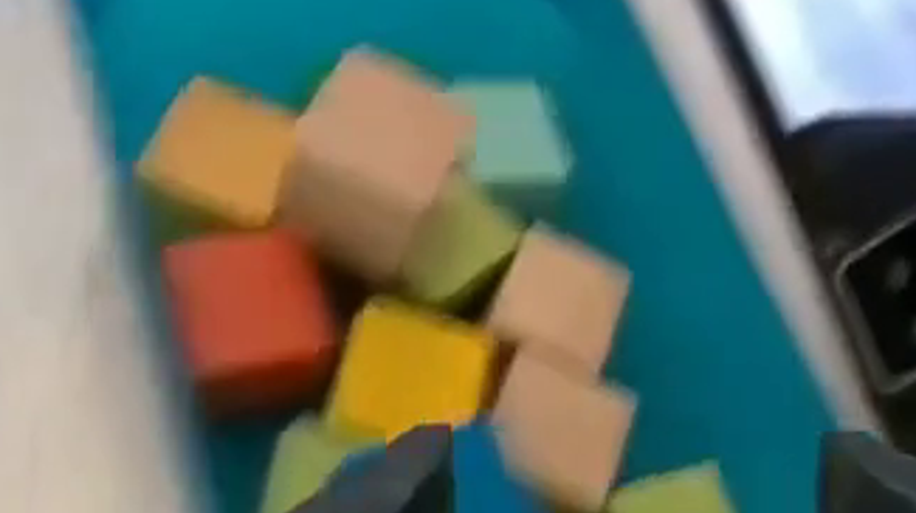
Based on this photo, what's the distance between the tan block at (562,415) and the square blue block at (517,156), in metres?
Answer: Just about 0.070 metres.
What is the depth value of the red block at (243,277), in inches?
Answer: It's roughly 7.7 inches from the lens.
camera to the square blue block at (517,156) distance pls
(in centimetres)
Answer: Maybe 23.6 centimetres.
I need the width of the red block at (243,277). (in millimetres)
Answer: About 31 millimetres.
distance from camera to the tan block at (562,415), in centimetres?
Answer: I'd say 21.1 centimetres.
